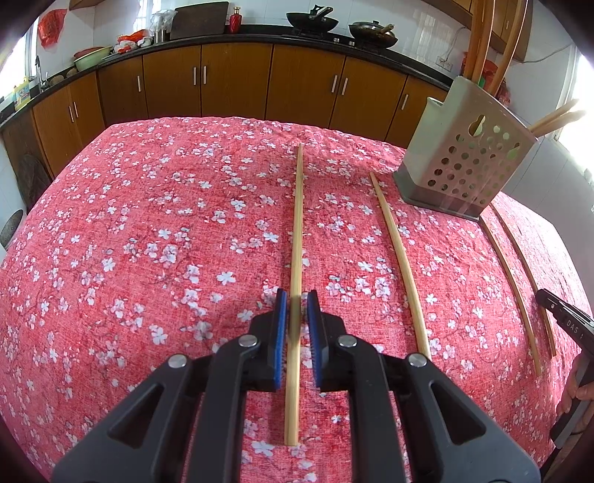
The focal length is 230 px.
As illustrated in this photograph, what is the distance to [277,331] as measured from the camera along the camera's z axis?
8.5cm

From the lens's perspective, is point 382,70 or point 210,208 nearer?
point 210,208

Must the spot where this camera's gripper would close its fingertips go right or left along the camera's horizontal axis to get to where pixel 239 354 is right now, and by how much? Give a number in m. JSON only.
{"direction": "left", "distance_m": 0.019}

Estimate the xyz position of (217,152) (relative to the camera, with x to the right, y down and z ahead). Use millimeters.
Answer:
(-82, -95, 216)

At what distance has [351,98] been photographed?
106.6 centimetres

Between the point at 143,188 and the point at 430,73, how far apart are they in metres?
2.13

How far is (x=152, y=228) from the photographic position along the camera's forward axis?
0.14 meters

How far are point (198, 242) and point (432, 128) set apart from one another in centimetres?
22.0

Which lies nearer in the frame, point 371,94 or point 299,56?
point 299,56

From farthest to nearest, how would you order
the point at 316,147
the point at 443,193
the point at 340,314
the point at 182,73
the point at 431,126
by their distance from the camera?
the point at 182,73 → the point at 316,147 → the point at 443,193 → the point at 431,126 → the point at 340,314

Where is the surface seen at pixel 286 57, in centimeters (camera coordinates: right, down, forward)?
(-5.2, -94.1, 87.5)

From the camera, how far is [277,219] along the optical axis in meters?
0.17

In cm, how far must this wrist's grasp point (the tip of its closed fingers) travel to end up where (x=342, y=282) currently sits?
3.4

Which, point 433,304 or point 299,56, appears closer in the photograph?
point 433,304

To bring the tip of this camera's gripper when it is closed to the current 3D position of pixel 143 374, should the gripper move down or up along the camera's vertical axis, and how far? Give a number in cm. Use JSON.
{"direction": "down", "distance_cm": 3.5}

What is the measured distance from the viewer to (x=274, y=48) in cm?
83.2

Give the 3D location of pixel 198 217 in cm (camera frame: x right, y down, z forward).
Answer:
(-7.3, -1.9, 15.9)

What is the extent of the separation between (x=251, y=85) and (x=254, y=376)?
1.30 metres

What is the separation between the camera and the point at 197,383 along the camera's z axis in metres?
0.06

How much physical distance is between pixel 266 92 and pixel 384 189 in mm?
1135

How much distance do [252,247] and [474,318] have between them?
7.33 inches

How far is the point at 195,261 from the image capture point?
0.14 m

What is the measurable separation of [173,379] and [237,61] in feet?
4.25

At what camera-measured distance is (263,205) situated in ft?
0.58

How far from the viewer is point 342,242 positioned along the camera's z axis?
165 millimetres

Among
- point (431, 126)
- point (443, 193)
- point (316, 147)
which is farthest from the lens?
point (316, 147)

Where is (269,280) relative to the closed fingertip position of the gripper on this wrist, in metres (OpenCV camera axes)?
(-0.016, -0.012, 0.006)
